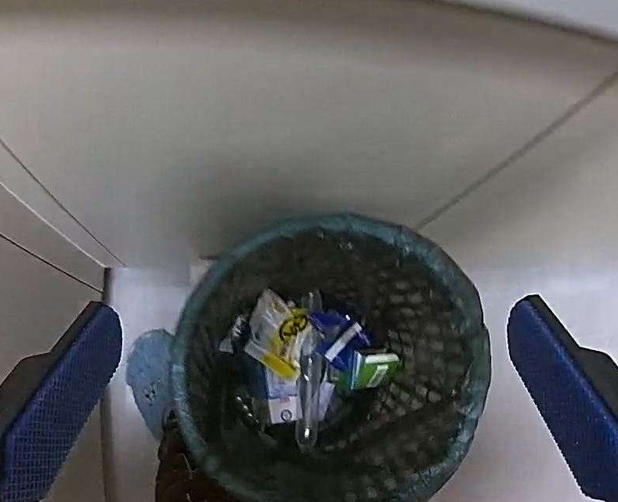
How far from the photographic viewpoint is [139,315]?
0.825m

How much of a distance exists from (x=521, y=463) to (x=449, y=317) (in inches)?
25.38

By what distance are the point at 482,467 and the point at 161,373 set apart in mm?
634

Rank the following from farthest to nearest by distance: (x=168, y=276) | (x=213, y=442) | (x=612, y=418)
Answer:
(x=168, y=276) → (x=213, y=442) → (x=612, y=418)

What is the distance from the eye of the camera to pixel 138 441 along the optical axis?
78.5 cm

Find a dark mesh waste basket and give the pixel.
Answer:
(419, 273)

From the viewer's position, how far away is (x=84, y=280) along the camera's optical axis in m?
0.671

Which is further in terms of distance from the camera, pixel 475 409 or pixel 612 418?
pixel 475 409

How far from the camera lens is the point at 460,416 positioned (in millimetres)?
392

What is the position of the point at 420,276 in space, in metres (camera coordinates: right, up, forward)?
(0.108, -0.026, 0.463)

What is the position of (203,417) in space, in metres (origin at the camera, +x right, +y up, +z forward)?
(-0.085, -0.137, 0.372)

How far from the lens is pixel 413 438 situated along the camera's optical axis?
416 mm

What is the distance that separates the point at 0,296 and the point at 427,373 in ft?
1.376

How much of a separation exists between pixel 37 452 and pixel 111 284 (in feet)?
2.666

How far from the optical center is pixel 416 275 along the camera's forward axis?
0.468m

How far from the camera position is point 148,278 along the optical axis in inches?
33.13

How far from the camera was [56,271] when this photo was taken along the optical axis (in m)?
0.546

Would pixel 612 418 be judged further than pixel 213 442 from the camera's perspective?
No
